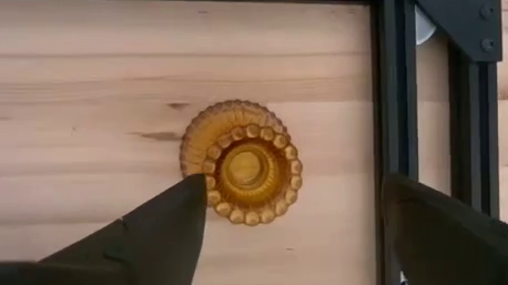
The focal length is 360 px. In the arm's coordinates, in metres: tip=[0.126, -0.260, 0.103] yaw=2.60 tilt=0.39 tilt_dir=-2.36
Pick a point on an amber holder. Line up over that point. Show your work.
Amber holder: pixel (241, 160)
Spot straight below the gripper: (283, 175)
Error right in the image ~ -0.015 m
Error up in the image ~ 0.006 m
Image right, in the arm's axes = (cos(yaw), sin(yaw)) = (cos(2.60), sin(2.60)) = (-0.857, 0.516)
Image up, in the arm's axes = (-sin(yaw), cos(yaw)) = (-0.516, -0.857)
Move = error right * image right + error up * image up = -0.015 * (-0.857, 0.516) + 0.006 * (-0.516, -0.857) = (0.010, -0.013) m
New position = tip + move = (0.126, -0.260) + (0.010, -0.013) = (0.136, -0.273) m
Distance to move = sqrt(0.010**2 + (-0.013)**2) = 0.016 m
Lined up before moving (within 0.02 m)? 0.016 < 0.02, so yes
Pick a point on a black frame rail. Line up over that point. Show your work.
Black frame rail: pixel (390, 91)
Spot straight below the gripper: (283, 175)
Error right in the image ~ 0.077 m
Error up in the image ~ 0.042 m
Image right, in the arm's axes = (cos(yaw), sin(yaw)) = (cos(2.60), sin(2.60)) = (-0.857, 0.516)
Image up, in the arm's axes = (-sin(yaw), cos(yaw)) = (-0.516, -0.857)
Move = error right * image right + error up * image up = 0.077 * (-0.857, 0.516) + 0.042 * (-0.516, -0.857) = (-0.088, 0.004) m
New position = tip + move = (0.126, -0.260) + (-0.088, 0.004) = (0.038, -0.256) m
Distance to move = sqrt((-0.088)**2 + 0.004**2) = 0.088 m
Lined up before moving (within 0.02 m)? 0.088 >= 0.02, so no
